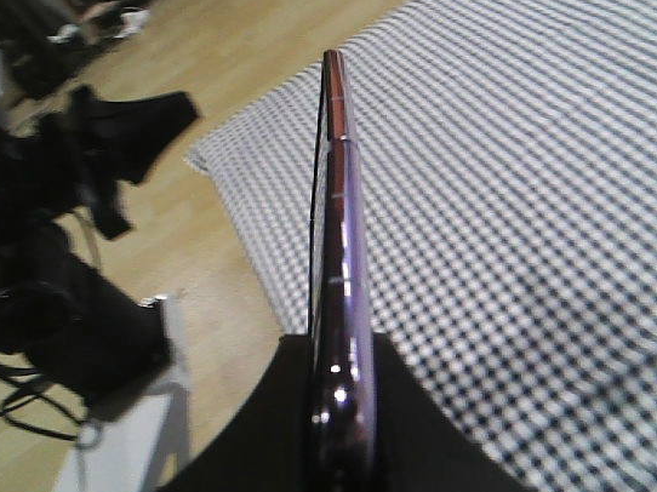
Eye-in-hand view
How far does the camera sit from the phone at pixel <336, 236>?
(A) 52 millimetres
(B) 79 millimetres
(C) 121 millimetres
C
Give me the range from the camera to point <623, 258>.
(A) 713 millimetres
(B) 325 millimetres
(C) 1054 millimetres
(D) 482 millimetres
A
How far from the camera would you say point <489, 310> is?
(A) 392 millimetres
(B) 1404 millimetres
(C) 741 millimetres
C
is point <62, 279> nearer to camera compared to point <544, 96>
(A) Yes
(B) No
A
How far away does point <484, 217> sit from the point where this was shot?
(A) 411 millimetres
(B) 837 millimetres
B
